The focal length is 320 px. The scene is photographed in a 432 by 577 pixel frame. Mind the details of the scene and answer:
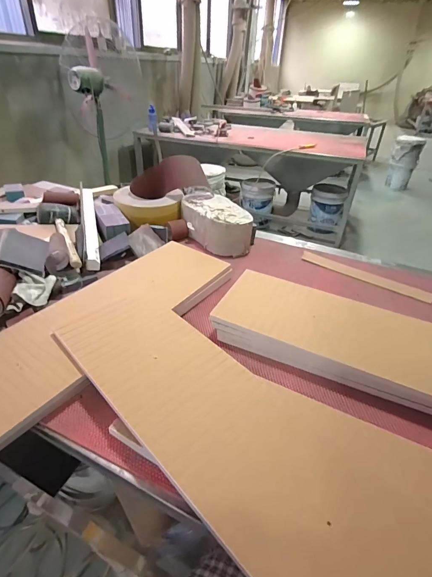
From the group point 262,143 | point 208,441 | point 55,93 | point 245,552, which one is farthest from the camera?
point 262,143

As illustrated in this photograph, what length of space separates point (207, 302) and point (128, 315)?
0.212 meters

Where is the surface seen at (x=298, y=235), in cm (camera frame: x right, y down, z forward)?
(66.0, -42.6, 262.8)

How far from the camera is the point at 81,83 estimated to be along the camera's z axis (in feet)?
5.711

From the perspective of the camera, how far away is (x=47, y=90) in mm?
1894

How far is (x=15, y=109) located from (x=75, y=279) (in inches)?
60.32

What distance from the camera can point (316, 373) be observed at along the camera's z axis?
0.669 m

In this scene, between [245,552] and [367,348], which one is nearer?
[245,552]

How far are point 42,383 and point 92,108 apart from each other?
6.159ft

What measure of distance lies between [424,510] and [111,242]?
87.6 cm

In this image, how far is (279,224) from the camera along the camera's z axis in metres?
2.679

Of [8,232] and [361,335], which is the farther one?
[8,232]

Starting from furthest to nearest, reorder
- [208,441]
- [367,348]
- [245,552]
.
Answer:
[367,348] > [208,441] > [245,552]

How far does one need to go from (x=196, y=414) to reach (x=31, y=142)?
2035 millimetres

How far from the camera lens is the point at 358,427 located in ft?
1.724

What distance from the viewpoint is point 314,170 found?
2374 mm

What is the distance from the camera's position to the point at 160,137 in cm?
247.4

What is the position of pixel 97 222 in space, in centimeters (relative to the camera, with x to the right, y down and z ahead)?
(-37.5, -20.9, 101.5)

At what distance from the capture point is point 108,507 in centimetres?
103.0

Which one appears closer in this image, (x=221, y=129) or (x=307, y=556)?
(x=307, y=556)

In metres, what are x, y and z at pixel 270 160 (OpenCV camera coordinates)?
(0.387, -0.911, 2.319)

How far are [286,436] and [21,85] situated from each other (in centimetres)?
216.9

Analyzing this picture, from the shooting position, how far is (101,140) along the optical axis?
77.83 inches
